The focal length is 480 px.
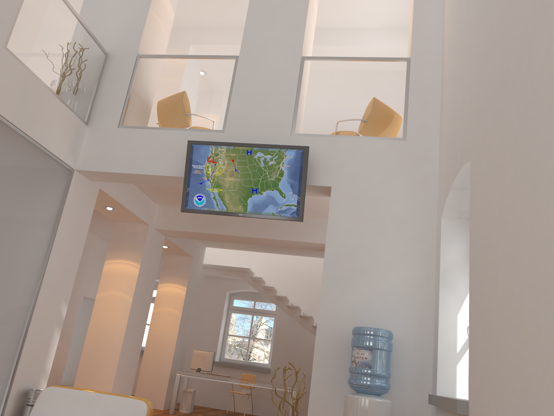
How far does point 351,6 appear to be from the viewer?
26.8ft

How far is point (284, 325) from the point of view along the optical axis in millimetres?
11175

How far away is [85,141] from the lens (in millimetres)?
6010

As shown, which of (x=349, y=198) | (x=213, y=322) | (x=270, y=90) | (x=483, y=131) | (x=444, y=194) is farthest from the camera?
(x=213, y=322)

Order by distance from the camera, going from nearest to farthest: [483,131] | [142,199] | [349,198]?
[483,131], [349,198], [142,199]

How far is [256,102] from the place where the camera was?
5.80 meters

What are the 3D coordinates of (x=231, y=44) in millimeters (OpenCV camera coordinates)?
(-844, -3046, 8959)

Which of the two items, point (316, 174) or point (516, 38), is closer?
point (516, 38)

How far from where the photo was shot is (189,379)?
36.5 ft

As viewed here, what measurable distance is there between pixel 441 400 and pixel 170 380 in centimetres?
699

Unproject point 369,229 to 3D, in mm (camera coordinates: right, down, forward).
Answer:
(971, 231, 5050)

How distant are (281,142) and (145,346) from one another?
5.97 meters

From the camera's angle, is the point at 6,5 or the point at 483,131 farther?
the point at 6,5

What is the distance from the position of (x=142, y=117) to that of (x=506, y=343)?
4995 mm

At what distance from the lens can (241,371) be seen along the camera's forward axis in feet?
36.0

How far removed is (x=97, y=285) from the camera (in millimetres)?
11417

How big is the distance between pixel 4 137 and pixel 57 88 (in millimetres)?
1013

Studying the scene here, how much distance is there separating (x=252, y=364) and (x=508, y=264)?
9.78 meters

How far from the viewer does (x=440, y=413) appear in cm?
391

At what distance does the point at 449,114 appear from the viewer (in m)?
4.62

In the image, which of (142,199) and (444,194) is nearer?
(444,194)

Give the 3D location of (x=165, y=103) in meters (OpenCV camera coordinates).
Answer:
(-1.41, -1.32, 6.04)

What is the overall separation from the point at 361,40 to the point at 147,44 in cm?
388
